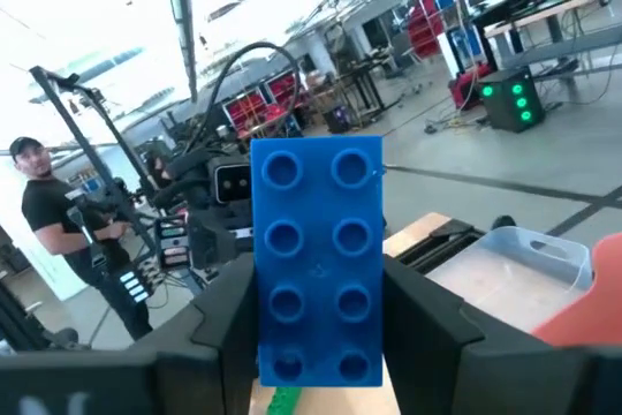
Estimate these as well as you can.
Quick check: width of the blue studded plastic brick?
0.031 m
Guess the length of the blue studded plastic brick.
0.061 m
